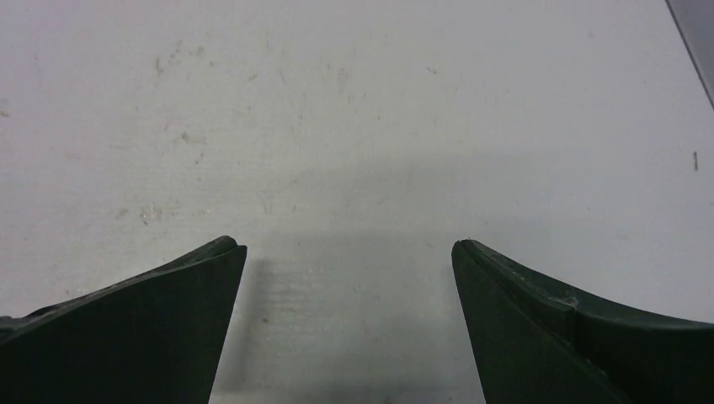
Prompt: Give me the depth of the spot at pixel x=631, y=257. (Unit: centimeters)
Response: 19.2 centimeters

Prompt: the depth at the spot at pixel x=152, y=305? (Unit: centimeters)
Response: 8.4 centimeters

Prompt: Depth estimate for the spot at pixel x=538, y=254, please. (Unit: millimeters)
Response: 188 millimeters

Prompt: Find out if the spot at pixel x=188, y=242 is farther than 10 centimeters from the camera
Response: Yes

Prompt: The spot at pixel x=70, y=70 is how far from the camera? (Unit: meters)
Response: 0.205 meters

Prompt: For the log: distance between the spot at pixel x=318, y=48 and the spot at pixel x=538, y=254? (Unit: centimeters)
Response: 17.3 centimeters

